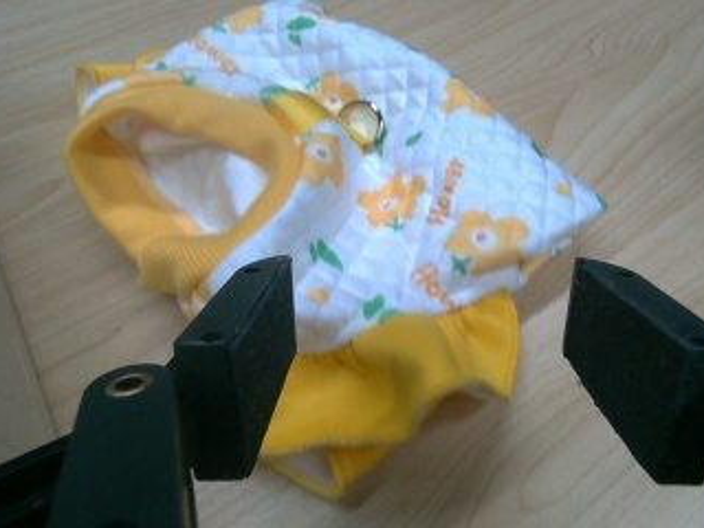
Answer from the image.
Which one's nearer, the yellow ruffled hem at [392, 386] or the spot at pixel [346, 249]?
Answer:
the yellow ruffled hem at [392, 386]
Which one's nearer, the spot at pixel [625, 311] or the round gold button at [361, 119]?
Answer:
the spot at pixel [625, 311]
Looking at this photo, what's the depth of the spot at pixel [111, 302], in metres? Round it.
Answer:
0.19 metres
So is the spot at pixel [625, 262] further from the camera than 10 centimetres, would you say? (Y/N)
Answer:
Y
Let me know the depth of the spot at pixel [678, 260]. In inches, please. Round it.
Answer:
7 inches
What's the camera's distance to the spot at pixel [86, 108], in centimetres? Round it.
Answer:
19 centimetres
